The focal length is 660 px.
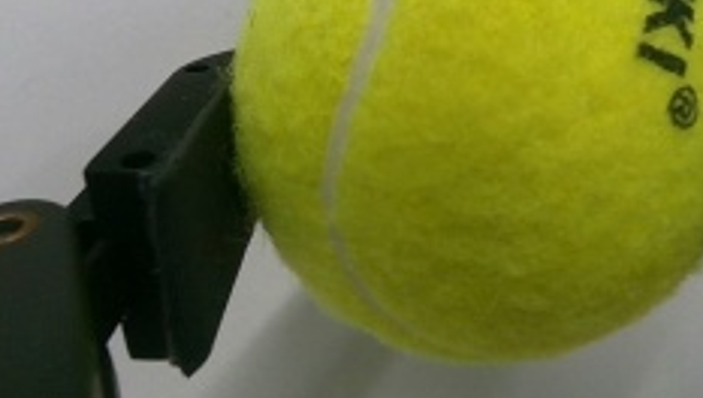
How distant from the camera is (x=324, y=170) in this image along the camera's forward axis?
0.239 ft

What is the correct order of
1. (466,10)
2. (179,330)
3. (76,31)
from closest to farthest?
(466,10)
(179,330)
(76,31)

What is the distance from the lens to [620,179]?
2.50 inches

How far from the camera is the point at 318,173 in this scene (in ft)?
0.24

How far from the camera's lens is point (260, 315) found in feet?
0.45

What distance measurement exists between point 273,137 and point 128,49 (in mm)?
101

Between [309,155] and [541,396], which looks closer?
[309,155]

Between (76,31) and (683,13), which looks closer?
(683,13)

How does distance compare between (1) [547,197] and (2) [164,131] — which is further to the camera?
(2) [164,131]

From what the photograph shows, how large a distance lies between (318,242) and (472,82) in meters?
0.03

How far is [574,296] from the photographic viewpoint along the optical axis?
6.9 centimetres

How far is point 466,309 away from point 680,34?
0.04 m

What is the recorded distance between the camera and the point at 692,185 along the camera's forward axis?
66mm

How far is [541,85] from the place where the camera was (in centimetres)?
6.2

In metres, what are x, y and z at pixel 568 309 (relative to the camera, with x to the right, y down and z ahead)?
(0.024, 0.012, 0.070)

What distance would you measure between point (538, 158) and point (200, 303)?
0.05m

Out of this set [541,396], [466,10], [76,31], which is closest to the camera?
[466,10]

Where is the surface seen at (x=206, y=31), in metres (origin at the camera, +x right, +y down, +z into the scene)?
(-0.036, -0.042, 0.168)

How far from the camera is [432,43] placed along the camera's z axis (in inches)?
2.51

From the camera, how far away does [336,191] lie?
7.3cm

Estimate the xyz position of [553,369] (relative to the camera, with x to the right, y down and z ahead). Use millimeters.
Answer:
(41, 35, 132)

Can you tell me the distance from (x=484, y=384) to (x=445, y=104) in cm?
8.3
